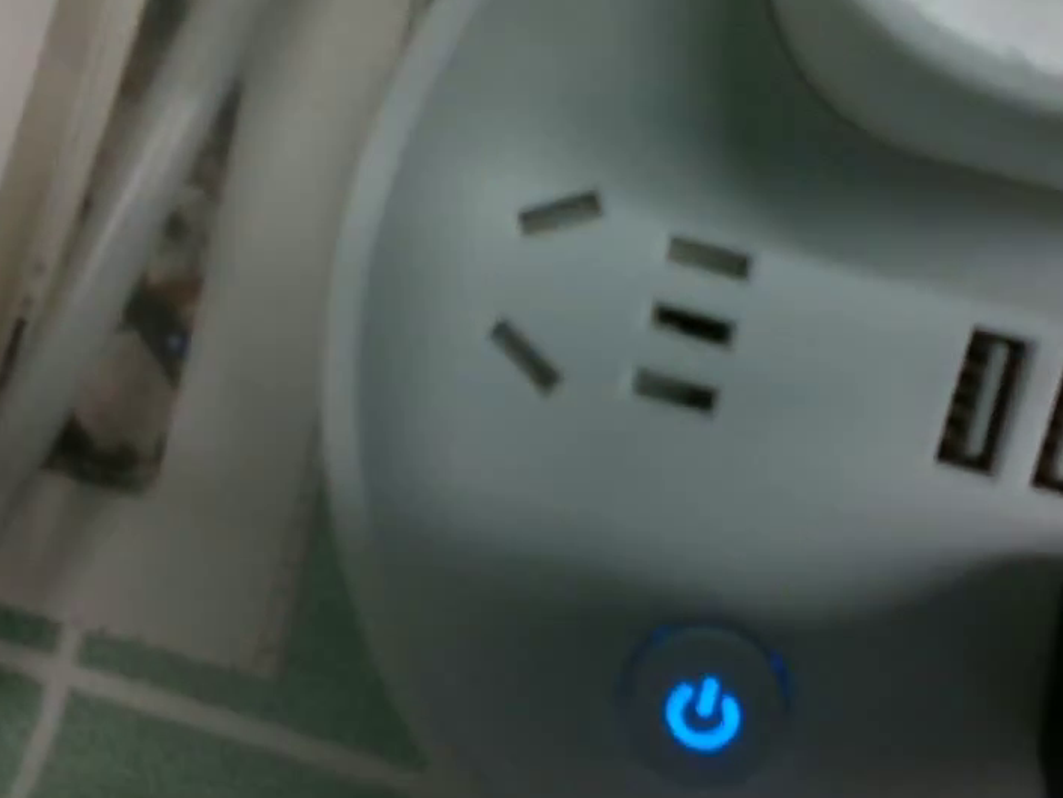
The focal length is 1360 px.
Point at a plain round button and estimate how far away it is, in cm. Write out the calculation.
Pixel: (703, 703)
Edge pixels: (621, 706), (787, 706)
Apparent size = 787 - 621 = 166 px
Physical size ≈ 1.5 cm
Depth = focal length · physical size / apparent size = 1360 · 1.5 / 166 = 12.3 cm
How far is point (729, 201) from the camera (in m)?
0.123
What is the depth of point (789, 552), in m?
0.126
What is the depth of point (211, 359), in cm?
15.6
